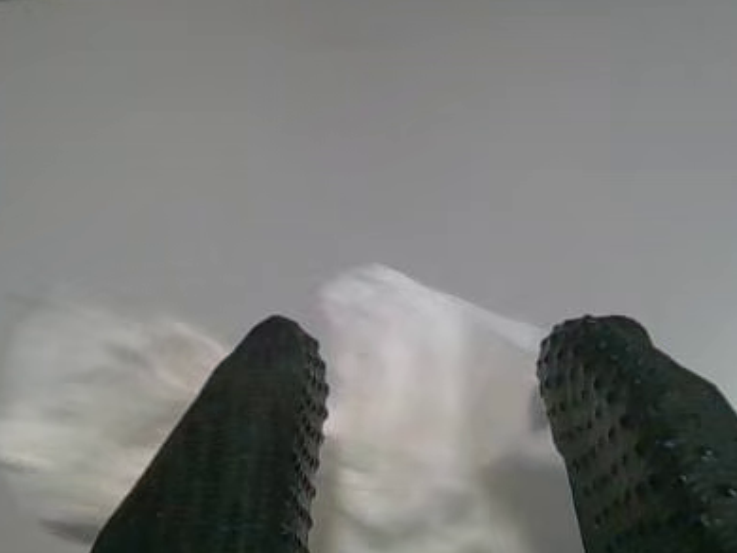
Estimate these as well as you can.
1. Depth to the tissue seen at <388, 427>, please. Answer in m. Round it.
0.12 m.
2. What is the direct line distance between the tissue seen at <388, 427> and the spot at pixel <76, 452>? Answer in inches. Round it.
2 in.
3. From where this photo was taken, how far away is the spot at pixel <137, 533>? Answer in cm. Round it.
6 cm.
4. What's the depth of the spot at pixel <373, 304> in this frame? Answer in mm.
142 mm.
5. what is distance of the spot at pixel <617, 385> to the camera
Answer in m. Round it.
0.08 m.
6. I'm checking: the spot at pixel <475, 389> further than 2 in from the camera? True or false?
True.
